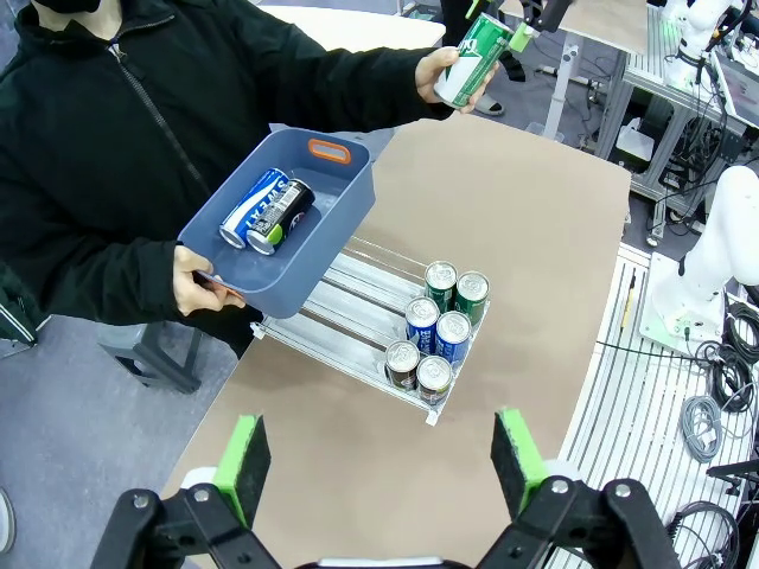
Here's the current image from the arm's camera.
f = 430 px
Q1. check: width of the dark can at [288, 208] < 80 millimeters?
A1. yes

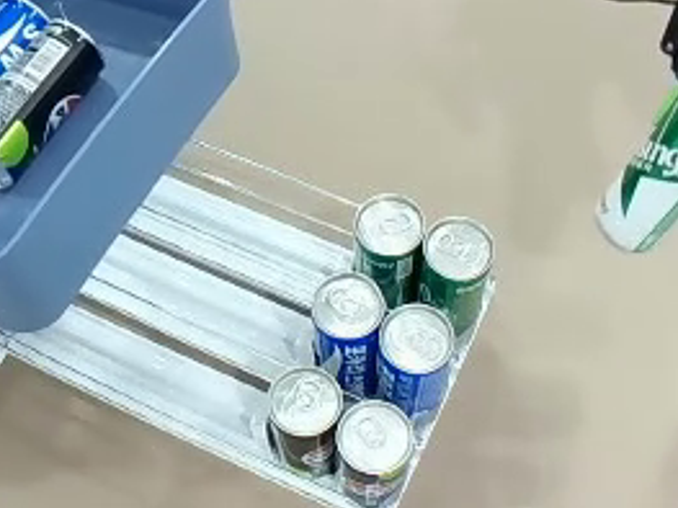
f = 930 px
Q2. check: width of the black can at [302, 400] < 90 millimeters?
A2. yes

